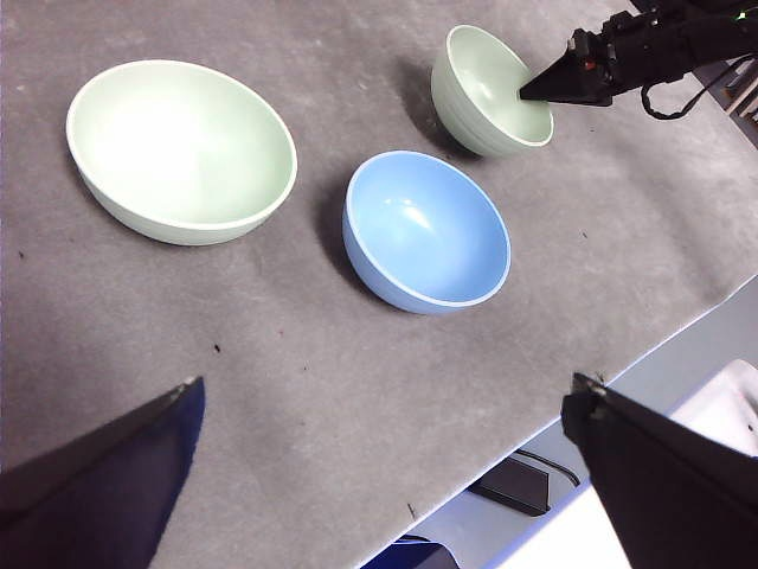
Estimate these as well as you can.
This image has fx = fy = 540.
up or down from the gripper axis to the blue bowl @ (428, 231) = Down
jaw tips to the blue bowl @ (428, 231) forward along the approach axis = 32.6 centimeters
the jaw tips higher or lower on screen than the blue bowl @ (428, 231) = Lower
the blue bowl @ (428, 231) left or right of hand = Right
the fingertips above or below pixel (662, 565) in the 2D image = Above
